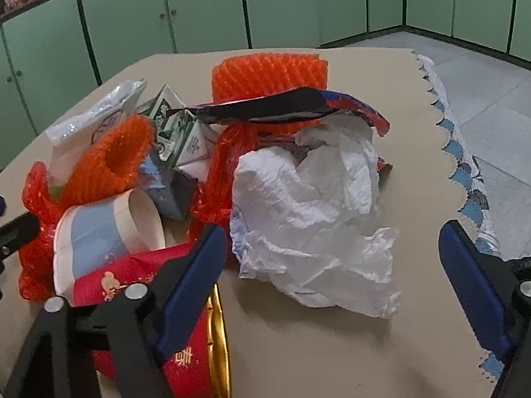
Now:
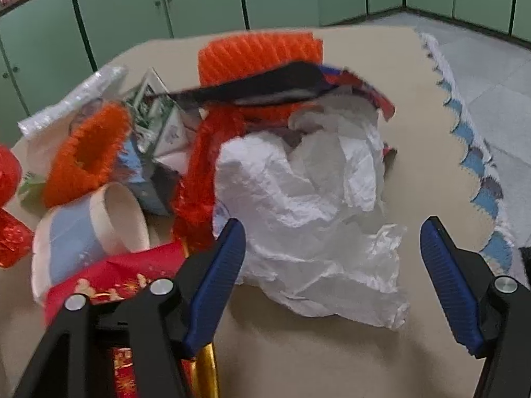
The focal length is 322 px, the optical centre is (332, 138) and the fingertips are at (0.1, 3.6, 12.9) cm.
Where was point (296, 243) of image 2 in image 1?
[303, 242]
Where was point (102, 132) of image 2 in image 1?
[127, 141]
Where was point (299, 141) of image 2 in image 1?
[306, 155]
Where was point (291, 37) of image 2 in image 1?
[300, 58]
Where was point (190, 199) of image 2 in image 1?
[209, 203]
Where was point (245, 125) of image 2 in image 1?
[259, 140]
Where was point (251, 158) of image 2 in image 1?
[266, 168]
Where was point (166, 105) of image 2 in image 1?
[183, 119]
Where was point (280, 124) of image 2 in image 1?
[288, 139]
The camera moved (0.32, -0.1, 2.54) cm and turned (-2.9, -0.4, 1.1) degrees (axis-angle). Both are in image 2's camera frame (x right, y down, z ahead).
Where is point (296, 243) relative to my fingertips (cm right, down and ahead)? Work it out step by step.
Same point in image 1: (303, 242)
Lens distortion: small
Corrected for the turn = (303, 242) rotated by (2.9, 0.4, -1.1) degrees = (307, 225)
Parallax in y = 225 - 243 = -18 px
Pixels from centre = 225 - 138 = 87 px
Depth = (focal length × move down - pixels from centre × move ahead) / parallax = (322 × (-0.1) - 87 × 2.54) / (-18) = (-32.2 - 220.98) / (-18) = -253.18 / (-18) = 14.1 cm
Right of the camera ≈ -1.6 cm
Down from the camera ≈ 4.8 cm
From the fingertips = (right, down, depth) - fingertips = (-1.6, 4.8, 14.1) - (0.1, 3.6, 12.9) = (-1.7, 1.2, 1.2) cm
Between the fingers? maybe
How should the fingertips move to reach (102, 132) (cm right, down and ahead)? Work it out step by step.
Same point in image 1: (127, 141)
Lens distortion: too large to triangulate
Estimated depth ≈ 16.3 cm
Right of the camera ≈ -14.4 cm
Down from the camera ≈ -0.4 cm
From the fingertips = (right, down, depth) - fingertips = (-14.4, -0.4, 16.3) - (0.1, 3.6, 12.9) = (-14.5, -4.0, 3.4) cm
Between the fingers? no
